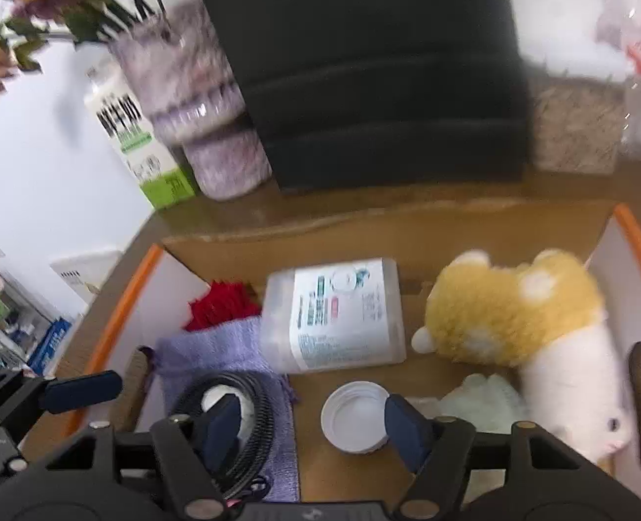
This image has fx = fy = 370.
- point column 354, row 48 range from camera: 27.4 cm
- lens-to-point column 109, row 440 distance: 6.9 cm
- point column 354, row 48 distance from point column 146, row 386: 31.2 cm
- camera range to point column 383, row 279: 21.5 cm
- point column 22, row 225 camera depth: 85.5 cm
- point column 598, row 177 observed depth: 28.1 cm
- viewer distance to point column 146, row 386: 22.9 cm
